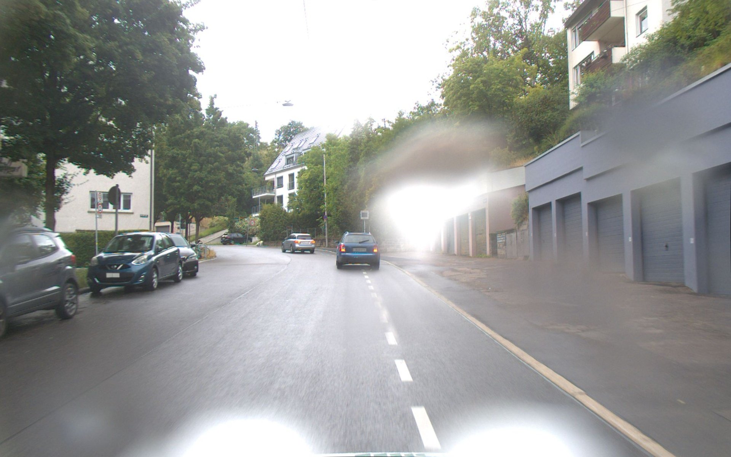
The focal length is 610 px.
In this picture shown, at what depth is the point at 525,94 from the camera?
41793 millimetres

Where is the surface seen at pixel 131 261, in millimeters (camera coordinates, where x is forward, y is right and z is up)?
(16032, -6272, -919)

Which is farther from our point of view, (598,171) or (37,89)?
(598,171)

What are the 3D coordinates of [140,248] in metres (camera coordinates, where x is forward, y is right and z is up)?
(18.38, -6.92, -0.69)

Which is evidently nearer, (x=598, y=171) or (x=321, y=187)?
(x=598, y=171)

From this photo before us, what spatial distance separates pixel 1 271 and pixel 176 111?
10092 millimetres

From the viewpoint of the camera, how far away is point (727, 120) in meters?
12.1

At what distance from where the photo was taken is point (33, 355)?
7.81m

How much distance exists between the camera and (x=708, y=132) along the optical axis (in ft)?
42.2

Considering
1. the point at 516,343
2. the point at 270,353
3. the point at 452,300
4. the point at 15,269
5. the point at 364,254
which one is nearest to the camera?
the point at 270,353

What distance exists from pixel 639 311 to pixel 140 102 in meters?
13.4

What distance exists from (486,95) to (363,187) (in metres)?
16.0

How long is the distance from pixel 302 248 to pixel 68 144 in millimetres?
29866

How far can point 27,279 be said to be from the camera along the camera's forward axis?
9.84 m

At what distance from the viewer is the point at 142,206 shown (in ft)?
144

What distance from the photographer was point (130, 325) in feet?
33.2

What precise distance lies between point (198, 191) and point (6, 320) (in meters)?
34.8

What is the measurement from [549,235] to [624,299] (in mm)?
12305

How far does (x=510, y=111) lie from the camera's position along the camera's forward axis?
128 ft

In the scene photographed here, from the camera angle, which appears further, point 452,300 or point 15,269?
point 452,300

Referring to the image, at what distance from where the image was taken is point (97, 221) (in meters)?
42.4

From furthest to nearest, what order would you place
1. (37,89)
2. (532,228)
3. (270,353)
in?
1. (532,228)
2. (37,89)
3. (270,353)

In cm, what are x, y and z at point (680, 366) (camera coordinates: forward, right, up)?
(641, 323, -140)
